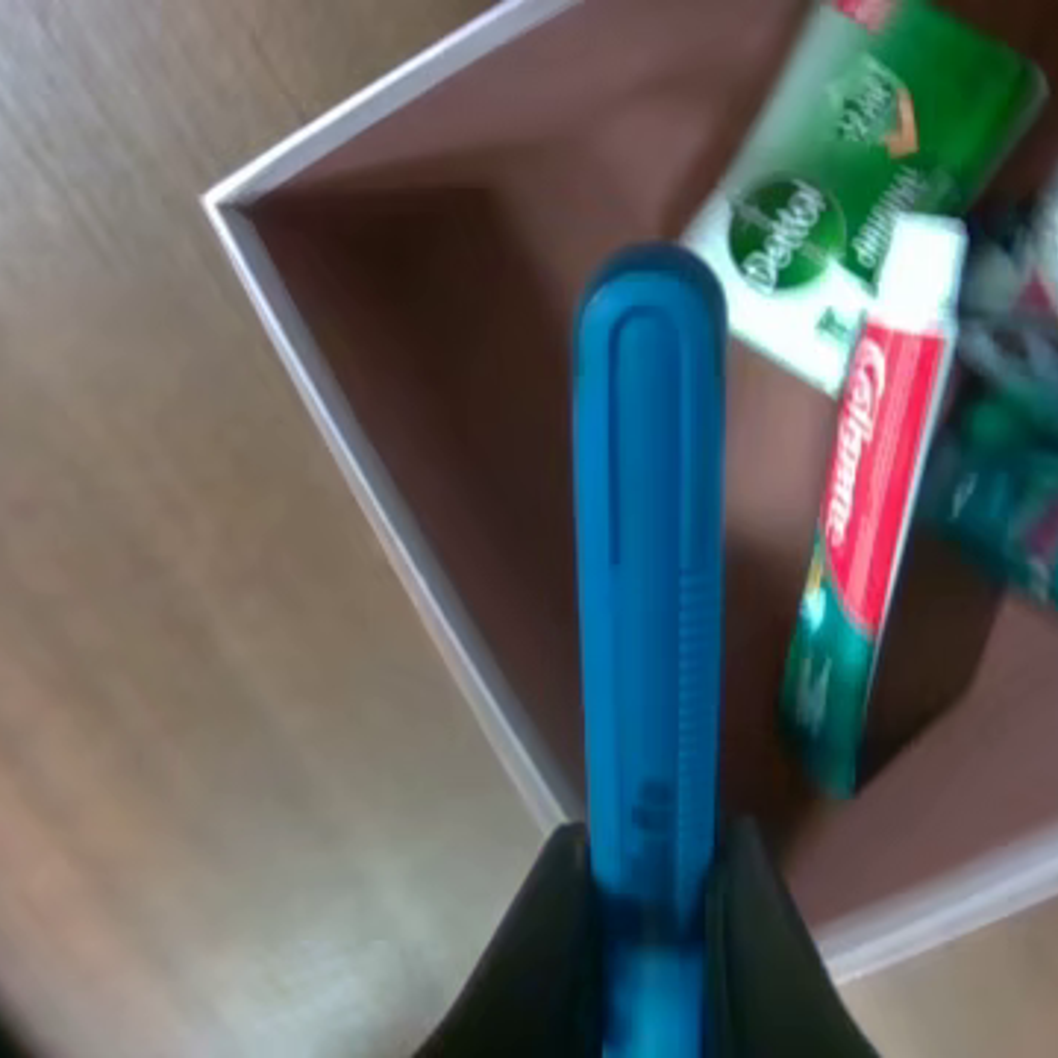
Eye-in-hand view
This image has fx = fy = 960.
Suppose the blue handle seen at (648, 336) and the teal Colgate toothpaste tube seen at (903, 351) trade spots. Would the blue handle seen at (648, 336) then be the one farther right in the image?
yes
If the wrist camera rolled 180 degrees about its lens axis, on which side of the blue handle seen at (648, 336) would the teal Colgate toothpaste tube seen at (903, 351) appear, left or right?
left
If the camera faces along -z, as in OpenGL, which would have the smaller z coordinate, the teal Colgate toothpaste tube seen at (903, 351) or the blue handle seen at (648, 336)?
the teal Colgate toothpaste tube
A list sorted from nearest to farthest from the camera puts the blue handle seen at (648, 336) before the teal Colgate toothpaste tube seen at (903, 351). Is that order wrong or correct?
correct
